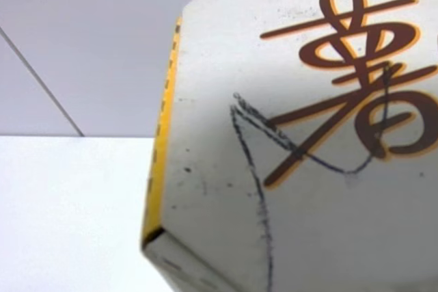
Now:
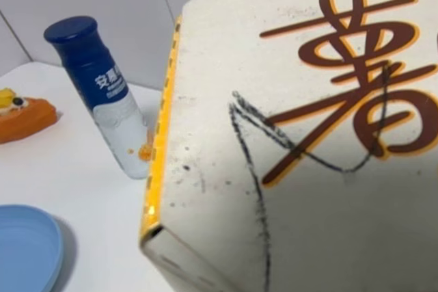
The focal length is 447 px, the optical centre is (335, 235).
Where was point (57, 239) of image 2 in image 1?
out of view
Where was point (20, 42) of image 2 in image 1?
out of view
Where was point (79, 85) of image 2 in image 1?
out of view
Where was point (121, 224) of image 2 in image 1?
out of view
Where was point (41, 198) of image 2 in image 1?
out of view
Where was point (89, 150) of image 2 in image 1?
out of view
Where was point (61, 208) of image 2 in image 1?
out of view
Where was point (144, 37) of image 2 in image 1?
out of view
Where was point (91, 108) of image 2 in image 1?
out of view
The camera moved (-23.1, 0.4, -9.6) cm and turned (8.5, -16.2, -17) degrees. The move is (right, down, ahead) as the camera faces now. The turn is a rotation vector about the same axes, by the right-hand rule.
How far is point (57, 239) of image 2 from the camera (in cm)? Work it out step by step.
Same point in image 1: out of view, so can't triangulate
Estimated depth ≈ 46.4 cm
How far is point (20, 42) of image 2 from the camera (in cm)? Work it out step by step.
Same point in image 1: out of view, so can't triangulate
Estimated depth ≈ 78.0 cm
